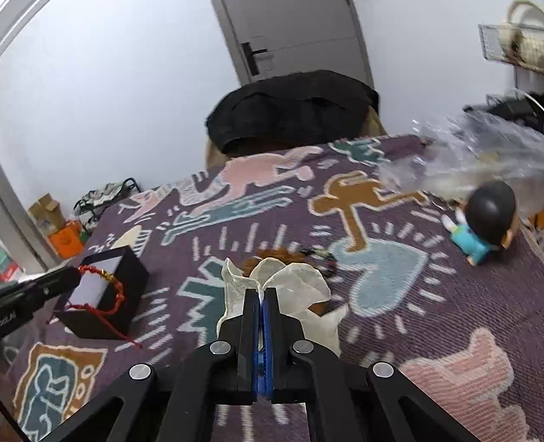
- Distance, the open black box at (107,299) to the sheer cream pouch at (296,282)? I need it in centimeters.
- 23.0cm
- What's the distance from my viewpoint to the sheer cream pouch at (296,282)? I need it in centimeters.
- 14.9cm
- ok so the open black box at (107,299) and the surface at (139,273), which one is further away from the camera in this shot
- The surface at (139,273)
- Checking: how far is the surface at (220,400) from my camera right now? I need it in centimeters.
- 6.4cm
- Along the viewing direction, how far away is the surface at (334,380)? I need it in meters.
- 0.060m
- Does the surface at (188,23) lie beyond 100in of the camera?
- Nope
